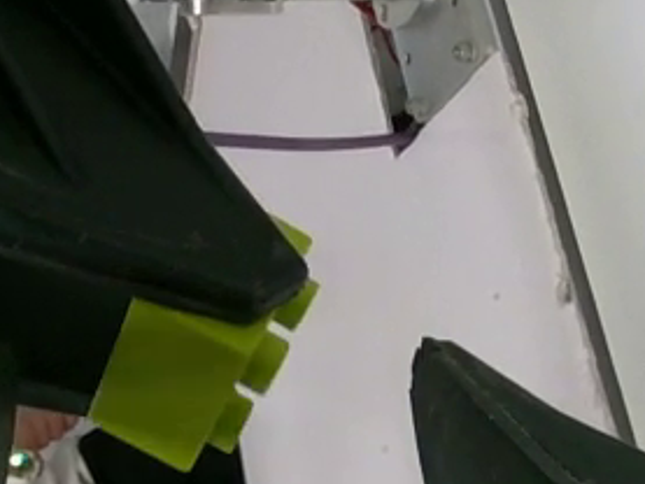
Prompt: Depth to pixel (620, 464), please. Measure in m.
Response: 0.094 meters

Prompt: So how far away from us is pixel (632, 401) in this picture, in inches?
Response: 15.6 inches

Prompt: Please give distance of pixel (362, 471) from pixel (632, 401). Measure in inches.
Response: 11.8 inches

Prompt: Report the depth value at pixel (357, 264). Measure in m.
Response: 0.639 meters

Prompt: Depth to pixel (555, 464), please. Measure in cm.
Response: 9.4 centimeters

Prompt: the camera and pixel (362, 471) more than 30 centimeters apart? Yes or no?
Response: Yes

